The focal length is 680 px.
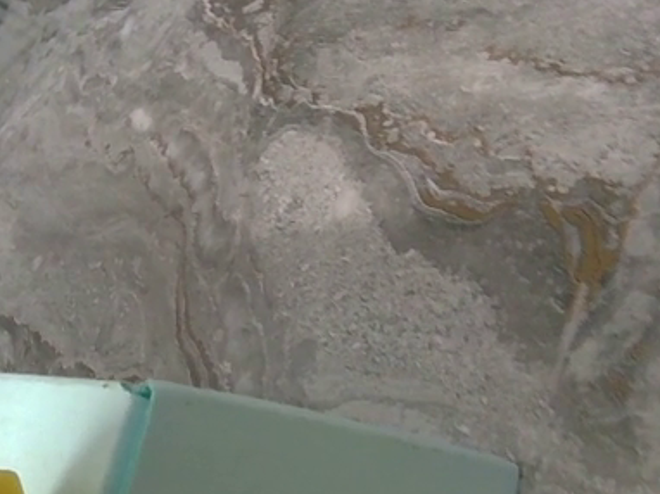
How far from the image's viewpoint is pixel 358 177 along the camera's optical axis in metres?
0.240

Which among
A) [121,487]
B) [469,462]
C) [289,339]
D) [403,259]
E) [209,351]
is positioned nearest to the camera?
[121,487]

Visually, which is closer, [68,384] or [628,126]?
[68,384]

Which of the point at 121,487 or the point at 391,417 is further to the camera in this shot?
the point at 391,417

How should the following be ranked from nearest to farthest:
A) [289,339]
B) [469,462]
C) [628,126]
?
[469,462] → [628,126] → [289,339]

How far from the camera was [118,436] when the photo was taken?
0.302ft

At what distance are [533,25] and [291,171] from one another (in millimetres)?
108

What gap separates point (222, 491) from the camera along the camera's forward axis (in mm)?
99

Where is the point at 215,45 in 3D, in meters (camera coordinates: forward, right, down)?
(0.360, -0.061, -0.107)

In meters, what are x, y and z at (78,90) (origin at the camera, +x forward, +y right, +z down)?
(0.491, -0.181, -0.113)

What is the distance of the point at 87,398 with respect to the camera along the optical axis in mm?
102

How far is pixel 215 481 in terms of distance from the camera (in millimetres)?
99

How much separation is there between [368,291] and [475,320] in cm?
4.3

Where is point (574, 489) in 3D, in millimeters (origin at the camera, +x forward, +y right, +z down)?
(149, 55, 54)

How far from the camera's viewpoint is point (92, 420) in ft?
0.323

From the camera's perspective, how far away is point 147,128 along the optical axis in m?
0.382

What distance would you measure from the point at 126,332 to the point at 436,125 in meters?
0.177

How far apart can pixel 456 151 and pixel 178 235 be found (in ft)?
0.495

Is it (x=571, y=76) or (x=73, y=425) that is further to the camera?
(x=571, y=76)

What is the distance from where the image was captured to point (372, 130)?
244 mm

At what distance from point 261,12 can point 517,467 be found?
0.259 m

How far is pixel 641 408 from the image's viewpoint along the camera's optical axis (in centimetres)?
14.5

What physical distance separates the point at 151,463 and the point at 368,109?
18.1 centimetres
